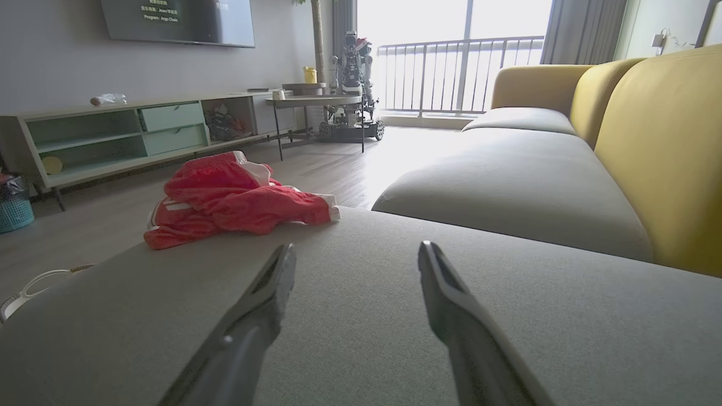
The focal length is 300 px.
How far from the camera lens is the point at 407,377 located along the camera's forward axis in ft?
0.770

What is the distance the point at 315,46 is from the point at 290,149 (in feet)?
4.139

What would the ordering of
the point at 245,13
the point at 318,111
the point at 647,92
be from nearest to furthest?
the point at 647,92
the point at 245,13
the point at 318,111

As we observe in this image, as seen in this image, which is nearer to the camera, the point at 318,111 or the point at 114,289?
the point at 114,289

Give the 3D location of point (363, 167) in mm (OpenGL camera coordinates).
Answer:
(24, 248, -2171)

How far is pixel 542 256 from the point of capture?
1.277 ft

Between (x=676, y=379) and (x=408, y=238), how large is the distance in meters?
0.285

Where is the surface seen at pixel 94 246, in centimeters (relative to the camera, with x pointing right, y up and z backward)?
(-112.0, -18.5, -123.1)

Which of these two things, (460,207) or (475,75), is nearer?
(460,207)

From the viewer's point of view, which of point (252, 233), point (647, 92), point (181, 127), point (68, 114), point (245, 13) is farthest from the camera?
point (245, 13)

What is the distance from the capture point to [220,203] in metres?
0.438

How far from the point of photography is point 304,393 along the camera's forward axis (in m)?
0.228

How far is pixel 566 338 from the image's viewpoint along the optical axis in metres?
0.264

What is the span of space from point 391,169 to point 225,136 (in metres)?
1.407

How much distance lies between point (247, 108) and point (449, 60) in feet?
7.296

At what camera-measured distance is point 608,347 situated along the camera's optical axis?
25.4 centimetres

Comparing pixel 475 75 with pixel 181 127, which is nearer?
pixel 181 127

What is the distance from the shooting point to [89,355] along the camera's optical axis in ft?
0.903

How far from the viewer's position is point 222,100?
8.366 ft

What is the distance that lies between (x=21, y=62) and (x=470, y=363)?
8.474ft

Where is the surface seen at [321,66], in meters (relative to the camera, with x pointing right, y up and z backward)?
(-0.420, 1.480, -3.294)

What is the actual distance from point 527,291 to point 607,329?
0.071 meters

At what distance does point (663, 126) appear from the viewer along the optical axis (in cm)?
64.8
